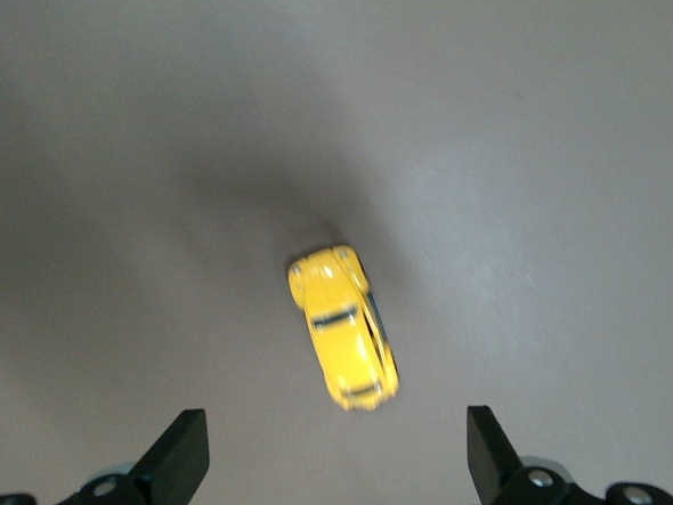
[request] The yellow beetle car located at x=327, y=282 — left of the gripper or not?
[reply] Yes
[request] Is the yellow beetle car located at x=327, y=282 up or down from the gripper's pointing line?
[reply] Up
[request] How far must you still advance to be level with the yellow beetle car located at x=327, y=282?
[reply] Approx. 8.8cm
